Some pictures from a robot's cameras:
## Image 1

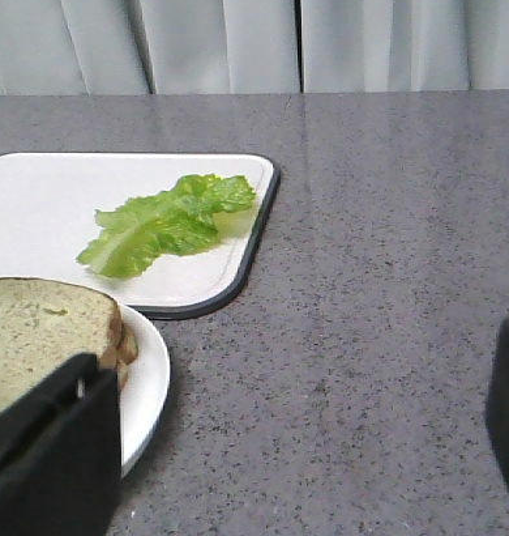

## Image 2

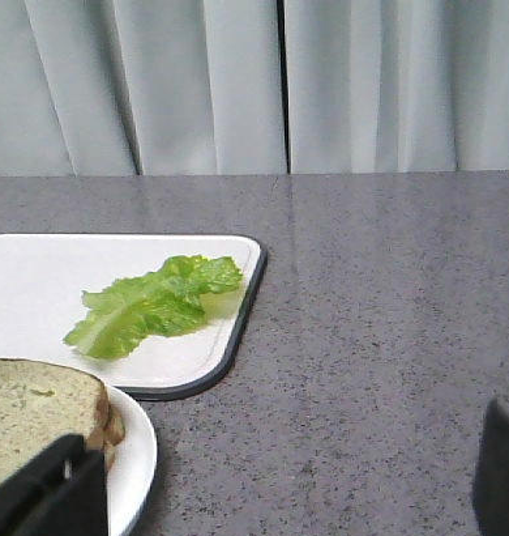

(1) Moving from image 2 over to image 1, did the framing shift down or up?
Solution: down
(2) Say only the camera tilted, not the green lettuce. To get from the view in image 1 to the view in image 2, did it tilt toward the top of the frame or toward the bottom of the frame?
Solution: toward the top of the frame
